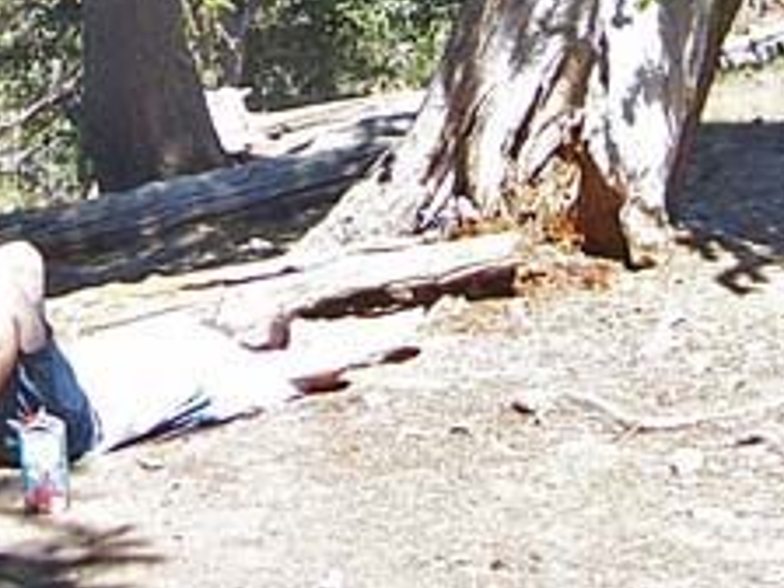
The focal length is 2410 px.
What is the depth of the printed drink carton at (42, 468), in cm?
705.1
